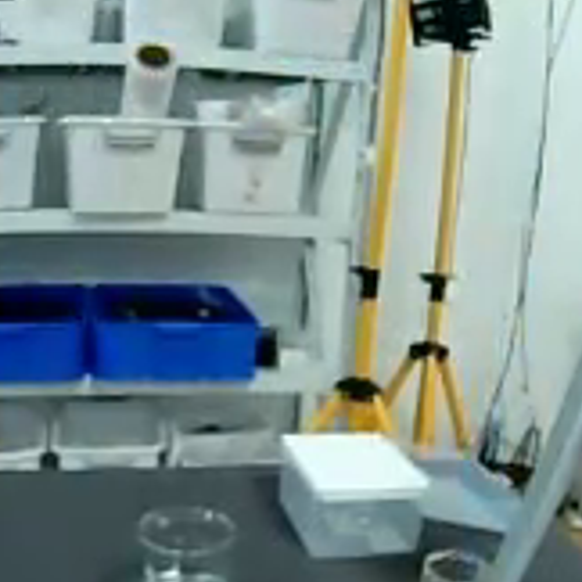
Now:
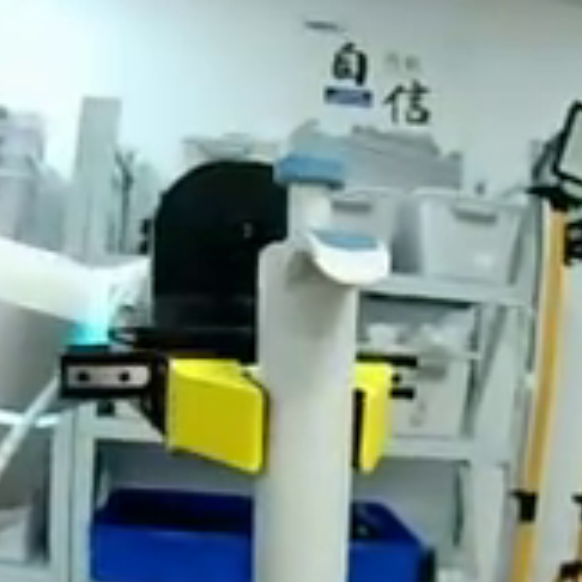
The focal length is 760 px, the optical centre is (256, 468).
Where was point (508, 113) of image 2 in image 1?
out of view
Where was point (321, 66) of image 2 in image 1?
out of view
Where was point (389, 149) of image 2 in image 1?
out of view
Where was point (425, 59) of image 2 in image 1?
out of view
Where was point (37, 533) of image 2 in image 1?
out of view
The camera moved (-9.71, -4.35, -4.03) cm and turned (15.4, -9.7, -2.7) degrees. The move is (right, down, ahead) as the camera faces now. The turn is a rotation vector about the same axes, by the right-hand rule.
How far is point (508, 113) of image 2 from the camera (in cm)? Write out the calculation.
Match in image 1: out of view, so can't triangulate
Depth ≈ 234.9 cm
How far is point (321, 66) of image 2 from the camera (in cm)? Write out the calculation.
Match in image 1: out of view, so can't triangulate
Depth ≈ 231.2 cm
